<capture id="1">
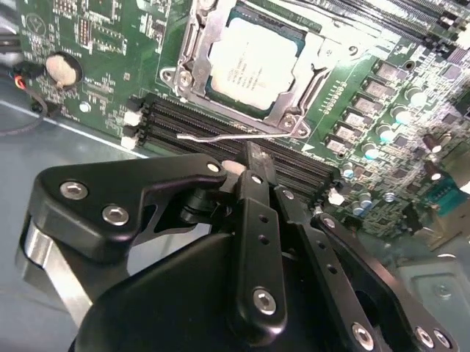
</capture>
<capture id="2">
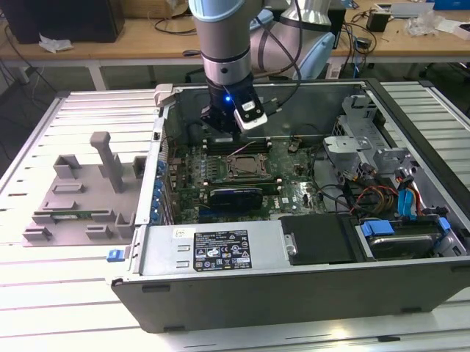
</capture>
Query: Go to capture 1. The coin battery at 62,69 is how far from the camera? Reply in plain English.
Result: Depth: 18.7 cm.
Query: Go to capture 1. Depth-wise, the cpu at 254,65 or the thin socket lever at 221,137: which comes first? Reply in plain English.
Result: That's the cpu.
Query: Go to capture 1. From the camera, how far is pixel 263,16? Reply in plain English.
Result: Estimated at 15.1 cm.
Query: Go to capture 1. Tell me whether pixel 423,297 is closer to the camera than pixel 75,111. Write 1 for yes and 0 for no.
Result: 1
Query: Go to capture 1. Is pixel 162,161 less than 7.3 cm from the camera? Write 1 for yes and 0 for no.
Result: 0
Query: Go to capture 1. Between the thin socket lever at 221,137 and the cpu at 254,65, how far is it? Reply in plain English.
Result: That's roughly 5.6 cm.
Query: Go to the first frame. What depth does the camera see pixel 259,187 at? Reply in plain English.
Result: Its depth is about 12.4 cm.
